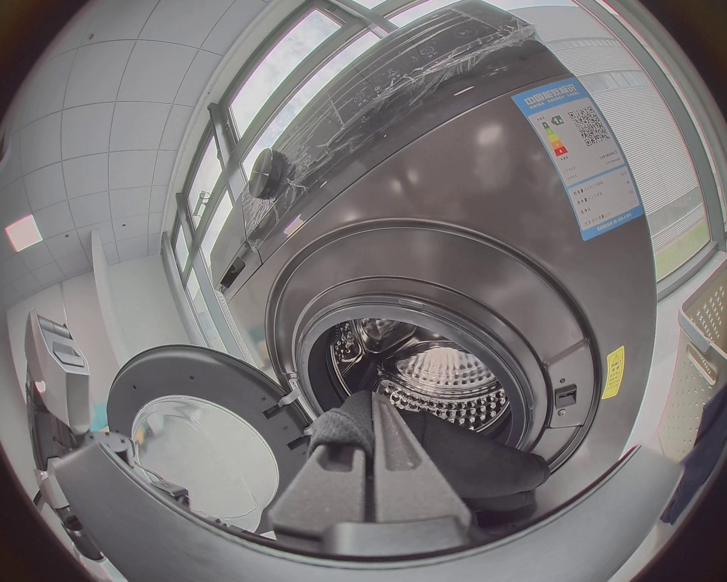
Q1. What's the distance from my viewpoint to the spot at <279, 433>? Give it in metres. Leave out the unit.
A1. 0.282

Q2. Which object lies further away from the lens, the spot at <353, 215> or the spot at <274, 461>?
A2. spot at <274, 461>

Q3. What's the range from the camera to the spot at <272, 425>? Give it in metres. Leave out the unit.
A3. 0.281

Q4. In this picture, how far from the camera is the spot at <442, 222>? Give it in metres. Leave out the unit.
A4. 0.135

